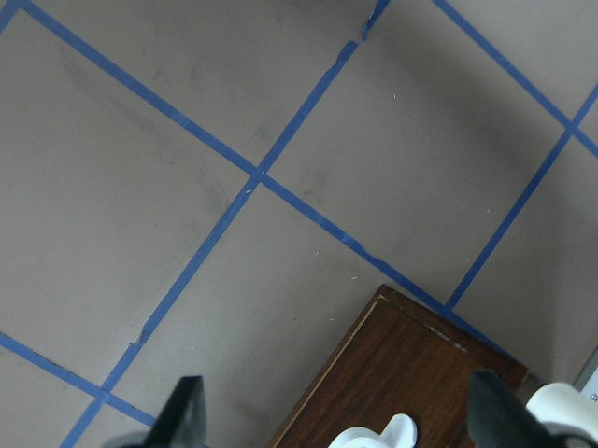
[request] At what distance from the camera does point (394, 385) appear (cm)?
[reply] Roughly 31.4 cm.
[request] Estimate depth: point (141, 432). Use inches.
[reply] Roughly 15.7 in.
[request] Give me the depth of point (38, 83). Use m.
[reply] Roughly 0.352 m.
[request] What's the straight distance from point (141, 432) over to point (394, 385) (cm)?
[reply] Roughly 24.4 cm.
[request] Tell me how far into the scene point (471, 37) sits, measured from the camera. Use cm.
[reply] Roughly 42.4 cm.
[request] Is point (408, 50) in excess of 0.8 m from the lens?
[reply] No.
